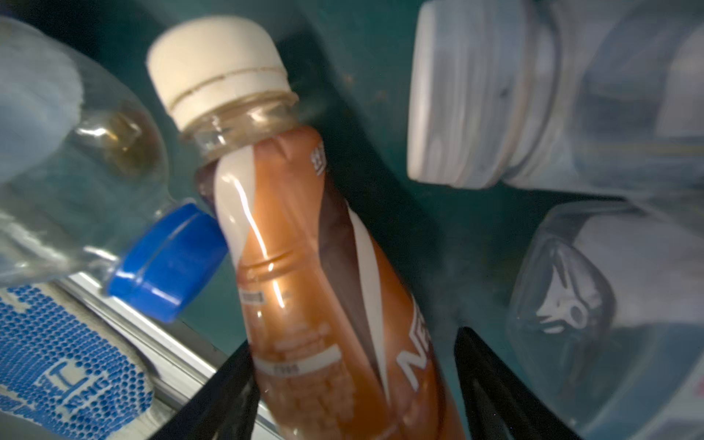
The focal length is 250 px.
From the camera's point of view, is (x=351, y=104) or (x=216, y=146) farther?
(x=351, y=104)

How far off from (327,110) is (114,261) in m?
0.07

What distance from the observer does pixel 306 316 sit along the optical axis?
0.195 ft

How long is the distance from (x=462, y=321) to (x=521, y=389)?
55 millimetres

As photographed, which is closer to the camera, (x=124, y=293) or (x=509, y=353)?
(x=124, y=293)

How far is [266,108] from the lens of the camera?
62mm

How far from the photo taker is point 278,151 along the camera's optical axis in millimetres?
60

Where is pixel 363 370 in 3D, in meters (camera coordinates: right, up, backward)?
(0.002, -0.038, -0.060)

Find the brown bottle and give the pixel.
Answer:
[323, 266]

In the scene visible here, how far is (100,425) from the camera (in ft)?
0.51

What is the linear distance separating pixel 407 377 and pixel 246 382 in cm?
5.2

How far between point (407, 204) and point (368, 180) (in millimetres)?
18

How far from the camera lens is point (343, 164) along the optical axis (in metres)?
0.09

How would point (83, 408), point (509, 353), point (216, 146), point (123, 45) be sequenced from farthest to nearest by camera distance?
point (83, 408)
point (509, 353)
point (123, 45)
point (216, 146)

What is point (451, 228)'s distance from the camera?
0.327 feet

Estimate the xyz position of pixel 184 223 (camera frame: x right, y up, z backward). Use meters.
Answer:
(-0.048, -0.005, -0.070)

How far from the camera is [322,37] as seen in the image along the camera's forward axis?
77 mm

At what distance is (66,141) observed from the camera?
0.06 meters
